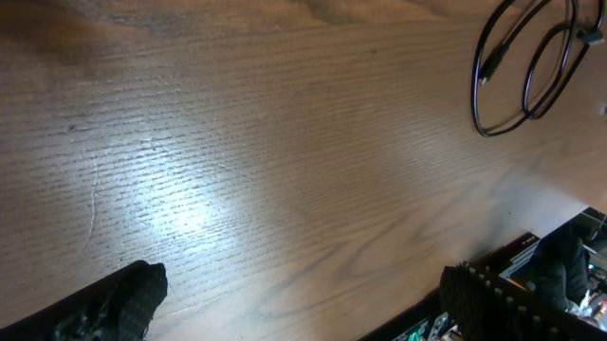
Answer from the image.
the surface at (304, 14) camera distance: 16.0 centimeters
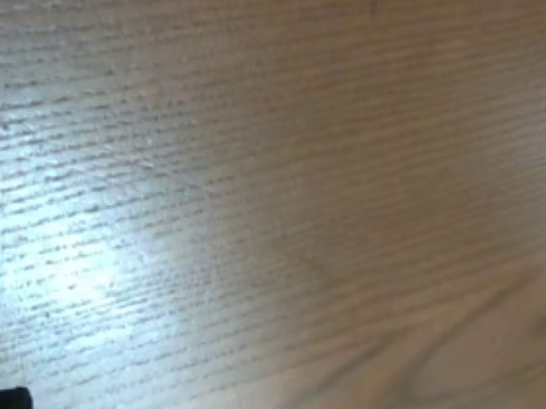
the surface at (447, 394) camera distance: 32.0 centimeters
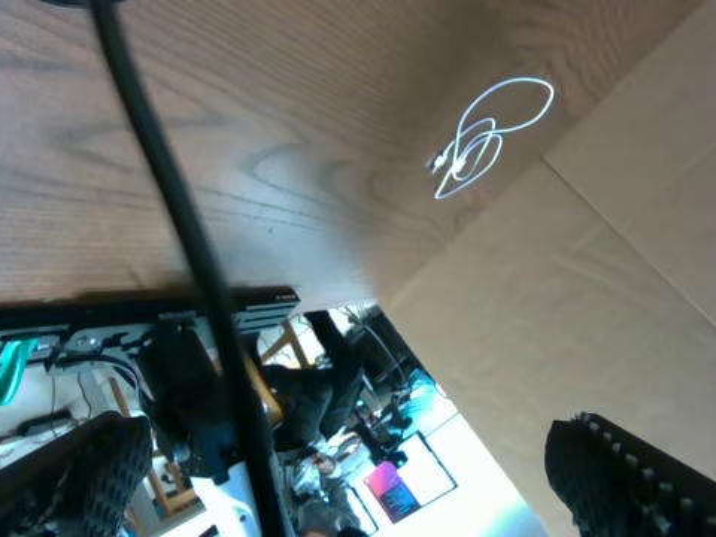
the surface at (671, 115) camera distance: 72.2 centimeters
